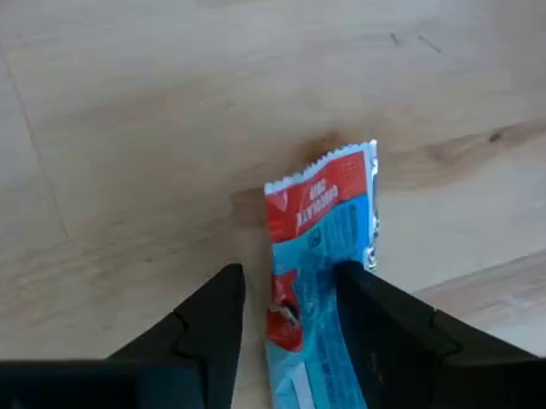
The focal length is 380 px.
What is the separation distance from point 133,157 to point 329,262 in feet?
0.195

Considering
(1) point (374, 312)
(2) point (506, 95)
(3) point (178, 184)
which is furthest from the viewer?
(2) point (506, 95)

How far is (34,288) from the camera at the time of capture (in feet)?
0.323

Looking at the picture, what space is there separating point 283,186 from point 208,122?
27 millimetres

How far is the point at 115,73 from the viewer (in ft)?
0.300

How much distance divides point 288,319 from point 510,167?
3.73 inches

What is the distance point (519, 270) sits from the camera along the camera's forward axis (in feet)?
0.487

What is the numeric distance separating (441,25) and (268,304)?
0.322 ft

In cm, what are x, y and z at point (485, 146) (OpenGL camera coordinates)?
(7.0, 1.9, -13.0)

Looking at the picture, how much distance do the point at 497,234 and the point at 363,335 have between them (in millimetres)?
84

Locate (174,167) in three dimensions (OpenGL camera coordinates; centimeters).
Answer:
(-2.7, 1.0, -10.2)

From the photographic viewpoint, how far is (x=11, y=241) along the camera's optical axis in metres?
0.094

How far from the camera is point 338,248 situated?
104 mm

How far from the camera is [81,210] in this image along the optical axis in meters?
0.097

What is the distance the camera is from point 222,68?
99 millimetres

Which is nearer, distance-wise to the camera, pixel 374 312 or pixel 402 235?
pixel 374 312

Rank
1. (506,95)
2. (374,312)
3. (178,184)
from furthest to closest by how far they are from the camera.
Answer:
(506,95) → (178,184) → (374,312)

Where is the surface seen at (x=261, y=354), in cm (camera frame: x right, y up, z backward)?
(-0.4, -4.8, -12.0)

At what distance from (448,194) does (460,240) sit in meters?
0.019

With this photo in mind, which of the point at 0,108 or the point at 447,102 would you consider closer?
the point at 0,108

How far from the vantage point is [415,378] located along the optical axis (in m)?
0.065

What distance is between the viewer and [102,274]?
0.103 meters
